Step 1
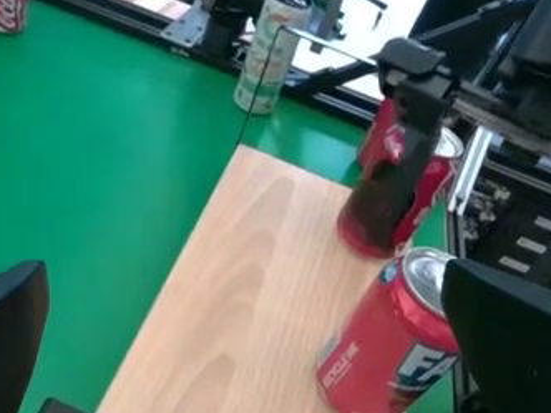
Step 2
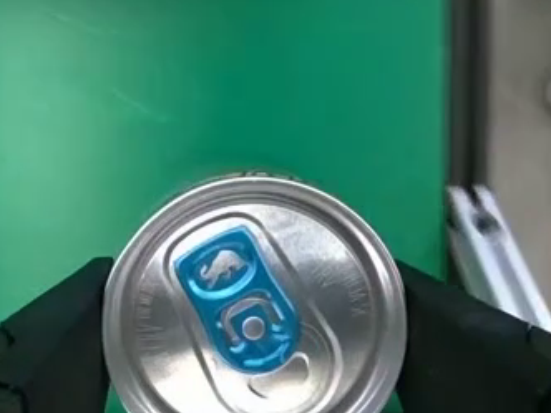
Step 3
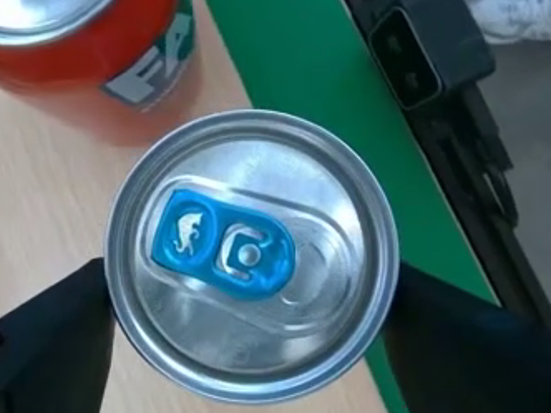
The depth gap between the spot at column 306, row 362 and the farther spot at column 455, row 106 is 15.2 cm.
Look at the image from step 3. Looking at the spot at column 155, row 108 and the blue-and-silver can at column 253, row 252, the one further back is the spot at column 155, row 108.
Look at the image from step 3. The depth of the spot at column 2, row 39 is 10.8 cm.
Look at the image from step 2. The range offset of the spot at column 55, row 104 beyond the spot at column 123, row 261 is 13.9 cm.
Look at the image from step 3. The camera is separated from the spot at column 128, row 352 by 23.1 cm.
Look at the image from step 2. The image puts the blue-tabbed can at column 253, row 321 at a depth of 9.3 cm.
